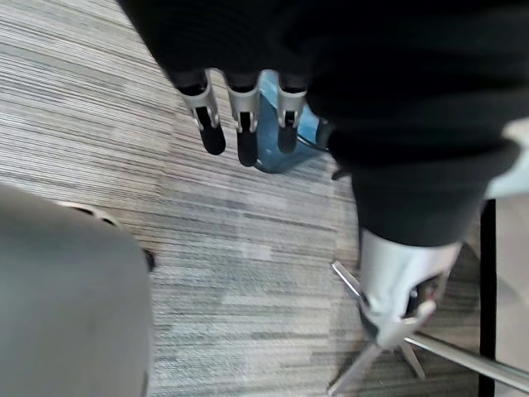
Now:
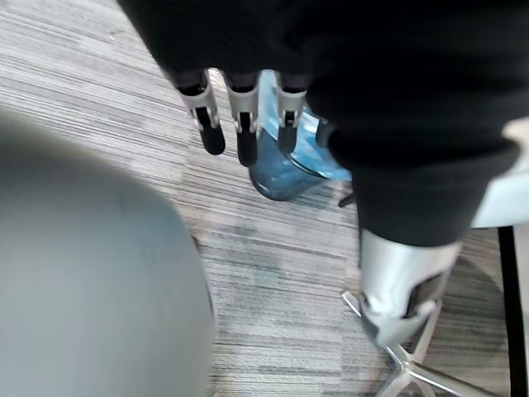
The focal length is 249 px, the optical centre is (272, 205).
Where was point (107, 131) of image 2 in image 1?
[84, 95]
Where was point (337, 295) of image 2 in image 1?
[327, 265]
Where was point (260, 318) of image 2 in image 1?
[253, 289]
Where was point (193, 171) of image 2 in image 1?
[182, 141]
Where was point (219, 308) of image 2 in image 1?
[212, 280]
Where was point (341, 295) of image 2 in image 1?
[331, 265]
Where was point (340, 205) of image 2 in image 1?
[333, 178]
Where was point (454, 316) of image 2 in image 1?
hidden
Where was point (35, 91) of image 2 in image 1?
[0, 49]
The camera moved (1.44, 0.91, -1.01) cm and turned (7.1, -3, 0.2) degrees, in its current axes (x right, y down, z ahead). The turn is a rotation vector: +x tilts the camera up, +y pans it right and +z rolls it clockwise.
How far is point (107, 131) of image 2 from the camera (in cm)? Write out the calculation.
In image 1: (84, 95)
Lens distortion: small
With the camera's turn undone = (84, 95) rotated by (-7.1, 3, -0.2) degrees = (111, 134)
Parallax in x = 111 - 107 = 4 px, too small to triangulate
Depth: about 54.7 cm
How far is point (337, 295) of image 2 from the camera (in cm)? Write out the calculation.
In image 1: (327, 265)
Lens distortion: small
With the camera's turn undone = (327, 265) rotated by (-7.1, 3, -0.2) degrees = (344, 300)
Parallax in x = 344 - 337 = 7 px, too small to triangulate
Depth: about 63.8 cm
